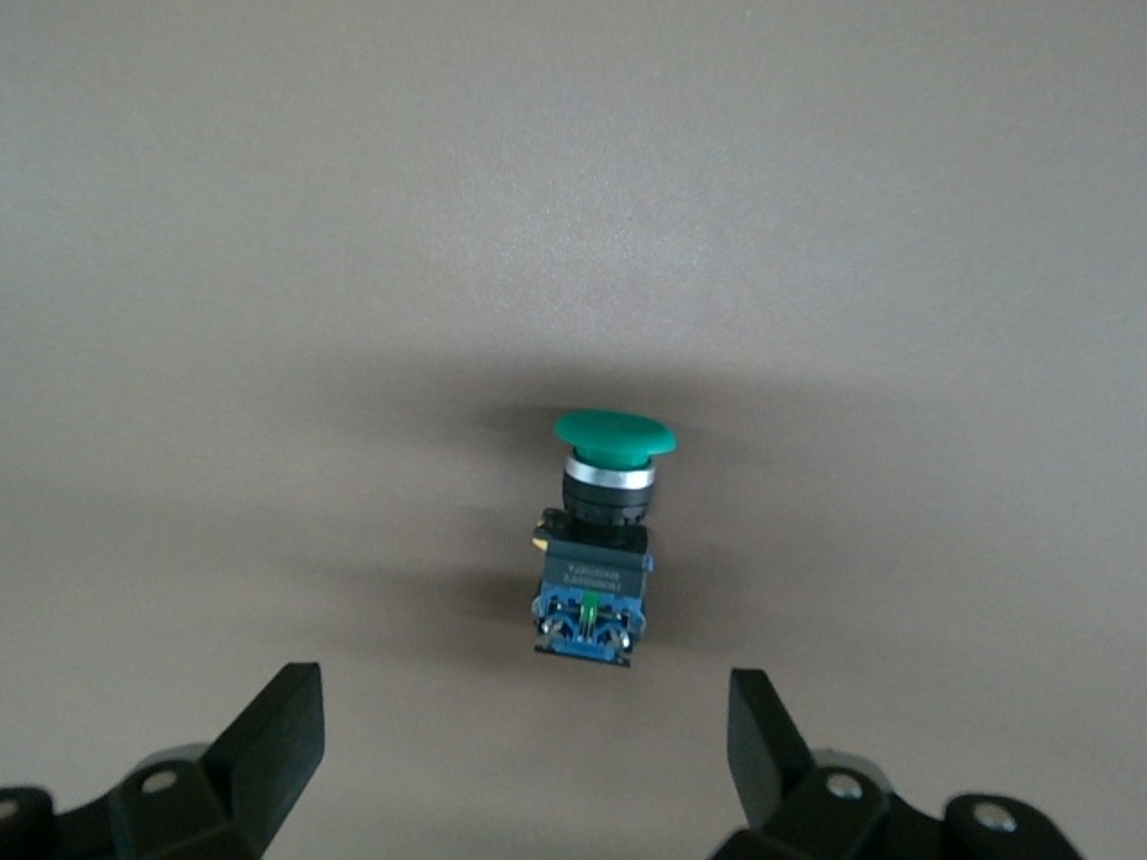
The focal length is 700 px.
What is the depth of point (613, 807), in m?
0.27
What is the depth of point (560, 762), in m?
0.26
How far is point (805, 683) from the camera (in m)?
0.25
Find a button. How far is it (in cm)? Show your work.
Pixel: (595, 540)
Opposite edges: (576, 656), (617, 412)
Size in pixels = sqrt((617 - 576)^2 + (656 - 412)^2) = 247 px
Physical size ≈ 8.1 cm
Depth = focal length * physical size / size in pixels = 700 * 8.1 / 247 = 23.0 cm
